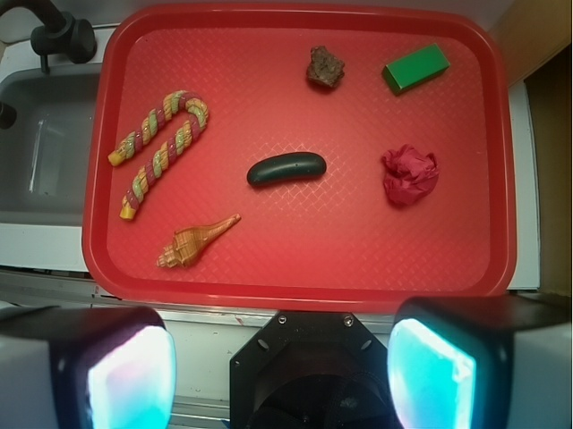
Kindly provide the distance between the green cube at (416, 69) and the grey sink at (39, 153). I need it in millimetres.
407 millimetres
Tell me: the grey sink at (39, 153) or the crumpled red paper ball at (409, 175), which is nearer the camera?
the crumpled red paper ball
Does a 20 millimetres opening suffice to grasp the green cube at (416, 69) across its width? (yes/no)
no
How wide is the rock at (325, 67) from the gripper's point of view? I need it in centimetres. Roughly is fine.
3 centimetres
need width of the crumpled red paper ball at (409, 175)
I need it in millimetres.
47 millimetres
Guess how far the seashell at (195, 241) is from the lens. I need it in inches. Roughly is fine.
10 inches
